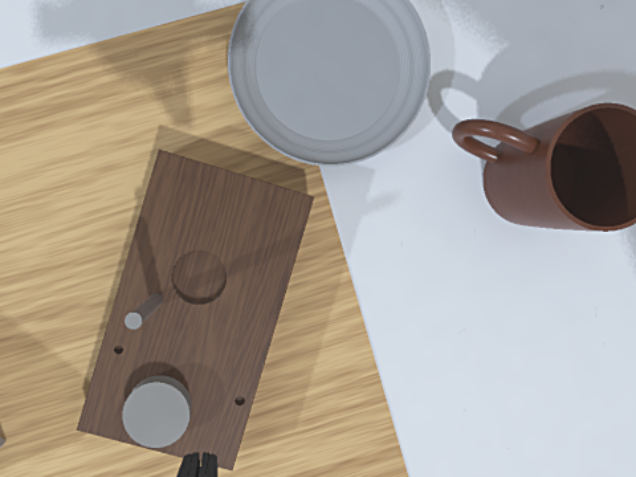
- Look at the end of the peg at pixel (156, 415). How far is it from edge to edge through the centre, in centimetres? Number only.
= 4.0
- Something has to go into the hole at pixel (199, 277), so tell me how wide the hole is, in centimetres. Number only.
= 3.5
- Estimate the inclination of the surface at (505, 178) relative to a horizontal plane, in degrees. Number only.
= 88
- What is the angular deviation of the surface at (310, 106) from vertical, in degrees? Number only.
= 90
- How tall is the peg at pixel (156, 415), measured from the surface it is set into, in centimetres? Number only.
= 1.3
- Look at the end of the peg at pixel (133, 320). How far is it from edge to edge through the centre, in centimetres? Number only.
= 0.8
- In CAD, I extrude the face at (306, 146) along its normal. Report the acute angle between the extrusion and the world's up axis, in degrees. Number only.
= 23
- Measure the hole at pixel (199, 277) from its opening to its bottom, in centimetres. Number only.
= 0.5
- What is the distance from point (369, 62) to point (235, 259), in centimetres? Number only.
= 16.3
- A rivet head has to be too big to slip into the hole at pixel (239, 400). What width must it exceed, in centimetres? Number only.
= 0.6
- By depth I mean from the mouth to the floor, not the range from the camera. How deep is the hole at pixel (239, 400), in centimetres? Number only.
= 0.4
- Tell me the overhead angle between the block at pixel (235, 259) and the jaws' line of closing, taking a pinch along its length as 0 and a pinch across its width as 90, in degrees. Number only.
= 74
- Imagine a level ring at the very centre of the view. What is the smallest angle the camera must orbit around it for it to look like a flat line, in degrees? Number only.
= 81
